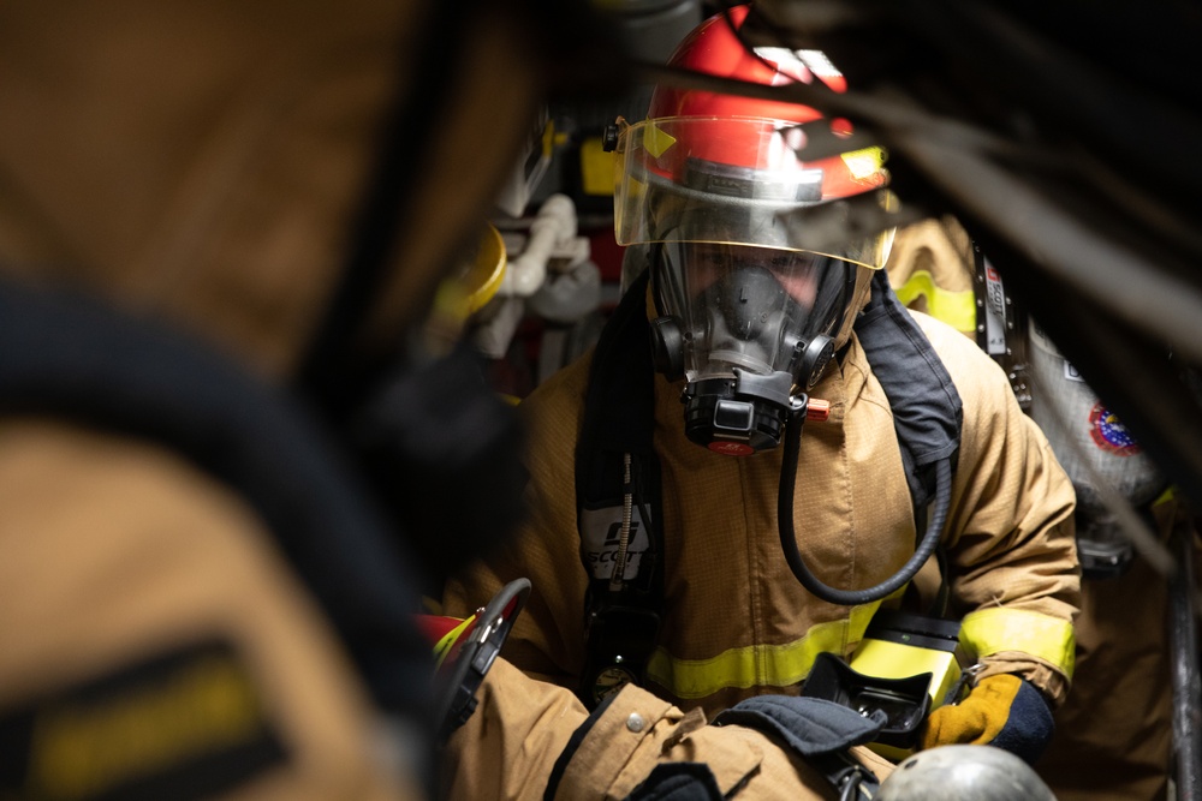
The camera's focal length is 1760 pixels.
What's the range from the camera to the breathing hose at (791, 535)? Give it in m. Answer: roughly 1.71 meters
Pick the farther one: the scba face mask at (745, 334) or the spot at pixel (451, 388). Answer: the scba face mask at (745, 334)
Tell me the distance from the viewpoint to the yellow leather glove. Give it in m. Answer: roughly 1.72 meters
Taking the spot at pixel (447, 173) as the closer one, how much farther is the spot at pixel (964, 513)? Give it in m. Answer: roughly 0.93 meters
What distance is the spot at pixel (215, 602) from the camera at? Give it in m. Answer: roughly 0.85 meters
